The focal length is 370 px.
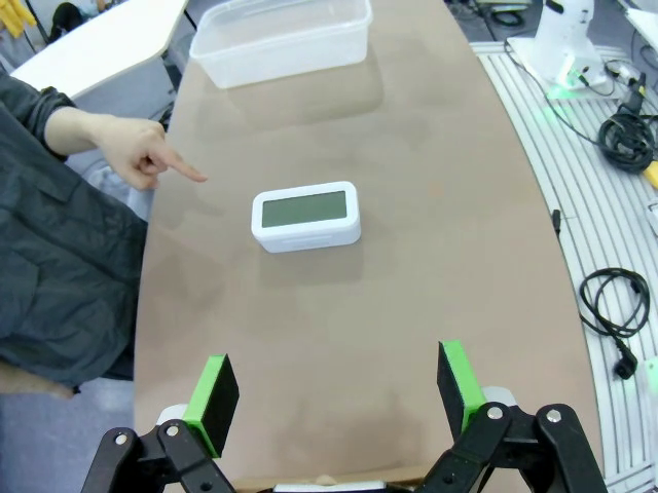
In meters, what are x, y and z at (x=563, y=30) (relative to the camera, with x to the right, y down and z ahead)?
(0.496, -0.478, 0.588)

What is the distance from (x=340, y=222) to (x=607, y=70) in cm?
88.0

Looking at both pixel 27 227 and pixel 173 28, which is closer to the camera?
pixel 27 227

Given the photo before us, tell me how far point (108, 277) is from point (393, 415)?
0.512m

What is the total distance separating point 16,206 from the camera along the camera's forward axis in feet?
1.286

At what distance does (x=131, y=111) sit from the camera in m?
2.200

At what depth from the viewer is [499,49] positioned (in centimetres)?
80.2

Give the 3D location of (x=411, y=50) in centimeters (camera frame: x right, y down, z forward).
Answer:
(15.0, -38.3, 62.8)

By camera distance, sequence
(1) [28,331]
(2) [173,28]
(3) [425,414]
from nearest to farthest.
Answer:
(3) [425,414] → (1) [28,331] → (2) [173,28]

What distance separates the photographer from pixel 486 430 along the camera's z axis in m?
0.089

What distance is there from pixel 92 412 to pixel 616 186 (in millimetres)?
2023

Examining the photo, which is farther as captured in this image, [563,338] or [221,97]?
[221,97]

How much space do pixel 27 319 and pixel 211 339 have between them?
29.5 centimetres

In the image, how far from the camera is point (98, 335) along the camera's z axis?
530 millimetres

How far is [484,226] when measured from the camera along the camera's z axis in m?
0.468

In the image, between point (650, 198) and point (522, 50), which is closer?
point (650, 198)

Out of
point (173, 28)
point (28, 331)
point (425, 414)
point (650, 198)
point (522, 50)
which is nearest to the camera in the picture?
point (425, 414)

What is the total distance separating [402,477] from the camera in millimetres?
346

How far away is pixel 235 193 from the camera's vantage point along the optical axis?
1.801 ft

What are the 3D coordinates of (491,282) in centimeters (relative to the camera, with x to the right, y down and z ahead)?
(19.8, 3.8, 43.6)

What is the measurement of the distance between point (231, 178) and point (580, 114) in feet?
2.483

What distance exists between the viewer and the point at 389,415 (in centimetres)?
39.3

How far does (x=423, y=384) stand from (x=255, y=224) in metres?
0.282
